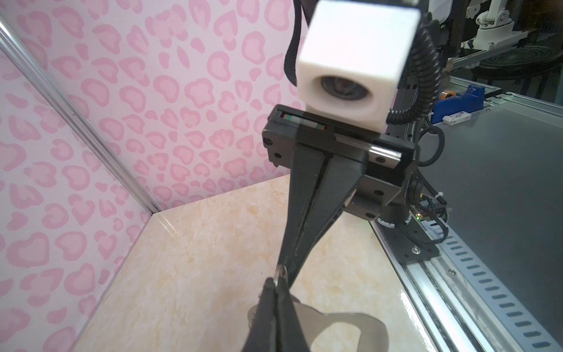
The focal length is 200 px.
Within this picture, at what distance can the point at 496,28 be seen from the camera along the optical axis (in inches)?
33.00

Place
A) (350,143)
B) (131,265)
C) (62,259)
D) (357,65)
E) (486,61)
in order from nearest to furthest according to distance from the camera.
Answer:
(357,65) → (350,143) → (62,259) → (131,265) → (486,61)

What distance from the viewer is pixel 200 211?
0.679 m

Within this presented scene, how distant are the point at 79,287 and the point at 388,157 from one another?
74.7cm

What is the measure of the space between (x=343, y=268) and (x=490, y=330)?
0.203 metres

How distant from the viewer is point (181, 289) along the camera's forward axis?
0.470 meters

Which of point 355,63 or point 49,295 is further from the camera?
point 49,295

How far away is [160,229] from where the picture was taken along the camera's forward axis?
26.33 inches

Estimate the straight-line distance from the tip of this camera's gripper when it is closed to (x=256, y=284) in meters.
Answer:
0.369

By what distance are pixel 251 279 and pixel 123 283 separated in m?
0.380

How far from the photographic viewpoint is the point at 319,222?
0.114 meters

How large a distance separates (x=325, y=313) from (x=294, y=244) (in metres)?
0.308

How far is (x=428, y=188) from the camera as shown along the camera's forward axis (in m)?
0.459

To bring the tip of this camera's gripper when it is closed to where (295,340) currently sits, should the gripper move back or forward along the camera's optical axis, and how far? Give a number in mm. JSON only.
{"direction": "back", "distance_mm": 34}

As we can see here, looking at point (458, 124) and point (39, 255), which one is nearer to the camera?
point (39, 255)

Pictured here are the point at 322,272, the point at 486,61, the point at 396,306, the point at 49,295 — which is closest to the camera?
the point at 396,306

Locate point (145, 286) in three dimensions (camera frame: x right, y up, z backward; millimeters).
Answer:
(-334, -268, -512)

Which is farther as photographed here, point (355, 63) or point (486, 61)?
point (486, 61)

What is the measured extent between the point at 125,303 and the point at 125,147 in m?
0.446

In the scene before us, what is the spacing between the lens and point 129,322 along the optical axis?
448 mm

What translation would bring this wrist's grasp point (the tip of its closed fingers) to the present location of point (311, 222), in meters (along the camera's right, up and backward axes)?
(0.023, 0.025, -0.021)

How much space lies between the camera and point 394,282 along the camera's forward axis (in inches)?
13.77

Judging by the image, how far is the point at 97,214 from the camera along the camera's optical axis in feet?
1.963

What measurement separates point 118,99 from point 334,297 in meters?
0.749

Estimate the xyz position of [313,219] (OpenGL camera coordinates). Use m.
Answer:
(0.023, -0.024, -0.115)

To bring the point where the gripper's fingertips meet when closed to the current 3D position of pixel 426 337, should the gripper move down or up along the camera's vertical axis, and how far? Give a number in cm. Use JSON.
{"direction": "down", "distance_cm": 16.9}

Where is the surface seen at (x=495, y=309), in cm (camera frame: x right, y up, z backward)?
(32.1, -18.0, -28.4)
